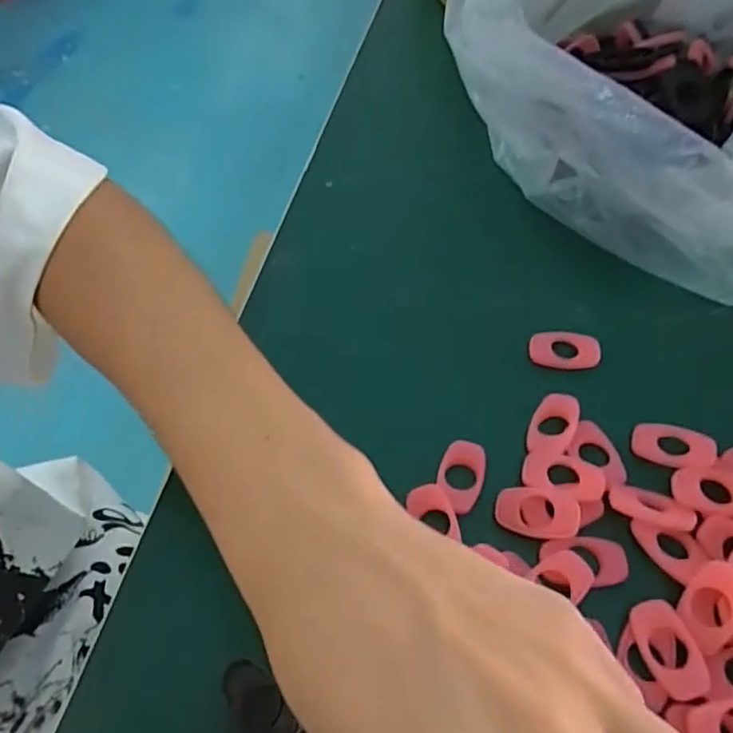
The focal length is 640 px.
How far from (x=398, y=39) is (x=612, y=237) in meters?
0.203

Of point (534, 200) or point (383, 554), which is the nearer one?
point (383, 554)

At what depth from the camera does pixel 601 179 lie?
0.325m

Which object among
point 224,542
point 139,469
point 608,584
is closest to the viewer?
point 224,542

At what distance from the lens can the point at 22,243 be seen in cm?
24.8

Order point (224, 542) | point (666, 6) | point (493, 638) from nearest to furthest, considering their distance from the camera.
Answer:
point (493, 638), point (224, 542), point (666, 6)

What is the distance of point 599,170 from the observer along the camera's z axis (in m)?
0.323

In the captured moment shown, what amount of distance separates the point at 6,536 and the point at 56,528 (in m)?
0.029

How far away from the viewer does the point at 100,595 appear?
36.6 centimetres

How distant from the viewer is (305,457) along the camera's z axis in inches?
7.45

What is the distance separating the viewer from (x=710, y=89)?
1.133 feet

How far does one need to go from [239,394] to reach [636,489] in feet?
0.555

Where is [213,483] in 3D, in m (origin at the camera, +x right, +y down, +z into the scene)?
(-0.045, 0.034, 0.188)

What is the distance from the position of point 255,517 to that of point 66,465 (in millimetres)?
338

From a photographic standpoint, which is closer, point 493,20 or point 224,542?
point 224,542

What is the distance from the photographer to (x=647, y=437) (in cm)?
27.6

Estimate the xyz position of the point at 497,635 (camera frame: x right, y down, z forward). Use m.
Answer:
(0.031, 0.064, 0.153)

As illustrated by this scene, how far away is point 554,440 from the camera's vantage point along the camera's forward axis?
0.893 feet

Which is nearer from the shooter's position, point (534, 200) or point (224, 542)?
point (224, 542)

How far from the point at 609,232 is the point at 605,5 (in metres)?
0.153

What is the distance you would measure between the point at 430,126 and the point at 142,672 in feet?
1.082

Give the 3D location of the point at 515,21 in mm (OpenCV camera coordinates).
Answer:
(74, -171, 317)

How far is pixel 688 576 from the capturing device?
9.13 inches
